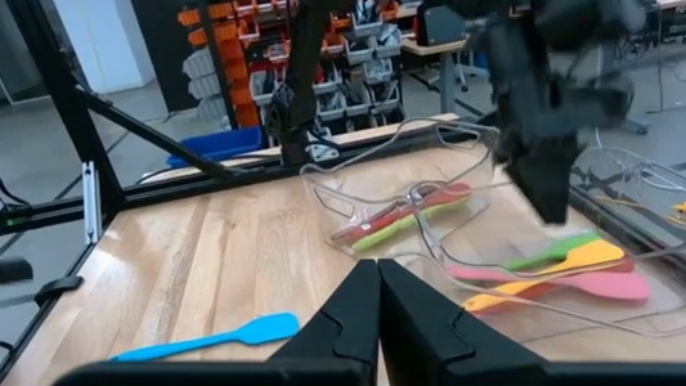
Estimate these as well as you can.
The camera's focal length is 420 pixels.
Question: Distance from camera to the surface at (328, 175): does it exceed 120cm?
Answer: no

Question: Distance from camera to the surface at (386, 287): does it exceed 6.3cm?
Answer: yes

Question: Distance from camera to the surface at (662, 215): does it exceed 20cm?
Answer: yes

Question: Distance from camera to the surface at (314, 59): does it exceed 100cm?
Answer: no

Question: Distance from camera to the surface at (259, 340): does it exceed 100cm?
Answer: no

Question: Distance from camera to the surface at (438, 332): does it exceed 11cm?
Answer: no

